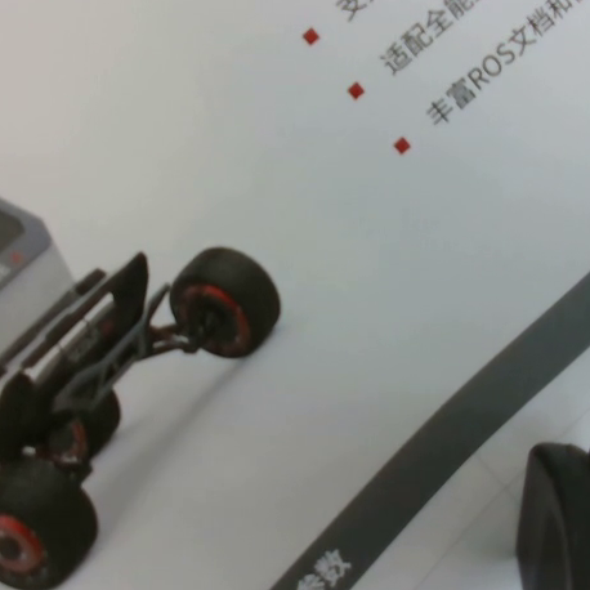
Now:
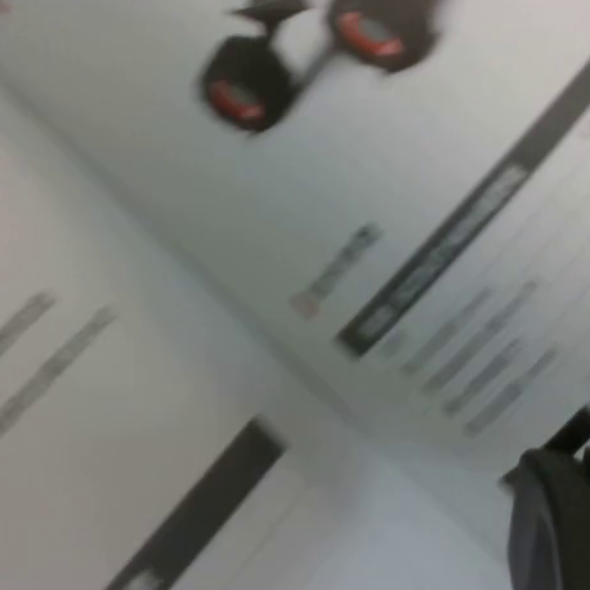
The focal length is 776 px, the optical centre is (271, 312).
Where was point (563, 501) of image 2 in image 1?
on the gripper
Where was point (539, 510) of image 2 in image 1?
on the gripper
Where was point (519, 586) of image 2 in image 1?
on the gripper
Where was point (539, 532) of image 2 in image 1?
on the gripper
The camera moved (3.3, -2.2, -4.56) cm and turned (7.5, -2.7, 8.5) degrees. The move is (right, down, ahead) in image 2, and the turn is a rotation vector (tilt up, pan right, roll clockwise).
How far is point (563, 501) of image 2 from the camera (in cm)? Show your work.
Same point in image 1: it moves with the camera, so can't triangulate
Depth by eye: about 9.2 cm
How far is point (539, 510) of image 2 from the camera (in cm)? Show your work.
Same point in image 1: it moves with the camera, so can't triangulate
Depth by eye: about 9.9 cm
